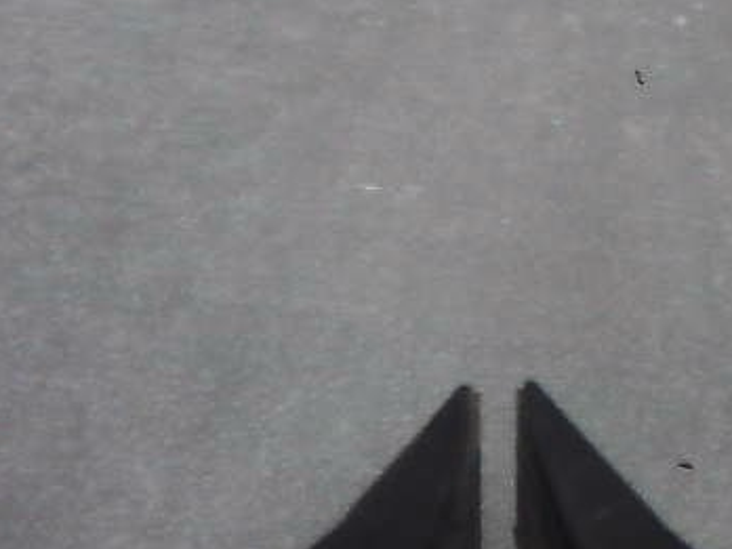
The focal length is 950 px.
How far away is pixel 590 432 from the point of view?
0.905 ft

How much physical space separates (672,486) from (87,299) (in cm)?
18.9

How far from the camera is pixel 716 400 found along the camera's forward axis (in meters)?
0.28

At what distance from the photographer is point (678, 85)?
1.474 ft

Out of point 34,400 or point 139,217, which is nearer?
point 34,400

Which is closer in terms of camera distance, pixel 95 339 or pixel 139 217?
pixel 95 339

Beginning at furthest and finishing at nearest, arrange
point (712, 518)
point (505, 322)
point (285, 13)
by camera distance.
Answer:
point (285, 13) > point (505, 322) > point (712, 518)

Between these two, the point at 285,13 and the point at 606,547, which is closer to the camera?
the point at 606,547

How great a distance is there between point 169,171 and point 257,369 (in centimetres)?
11.6

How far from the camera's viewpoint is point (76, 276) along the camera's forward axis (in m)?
0.33

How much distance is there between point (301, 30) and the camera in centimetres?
48.4

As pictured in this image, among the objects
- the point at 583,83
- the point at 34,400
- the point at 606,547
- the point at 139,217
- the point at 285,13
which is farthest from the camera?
the point at 285,13

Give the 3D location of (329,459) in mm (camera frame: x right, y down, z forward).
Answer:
(-9, 50, 269)

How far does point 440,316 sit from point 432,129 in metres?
0.12

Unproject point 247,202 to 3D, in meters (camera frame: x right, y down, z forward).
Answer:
(-0.044, -0.027, 0.364)

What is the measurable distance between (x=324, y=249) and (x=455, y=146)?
0.09 m

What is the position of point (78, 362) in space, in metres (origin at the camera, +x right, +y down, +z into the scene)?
(-0.083, 0.025, 0.299)

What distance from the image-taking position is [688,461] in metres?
0.27

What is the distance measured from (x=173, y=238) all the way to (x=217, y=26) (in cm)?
17.8

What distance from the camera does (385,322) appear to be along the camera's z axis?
12.31 inches

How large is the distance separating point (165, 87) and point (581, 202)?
7.57 inches

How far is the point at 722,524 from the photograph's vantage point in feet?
0.82

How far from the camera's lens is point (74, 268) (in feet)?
1.09
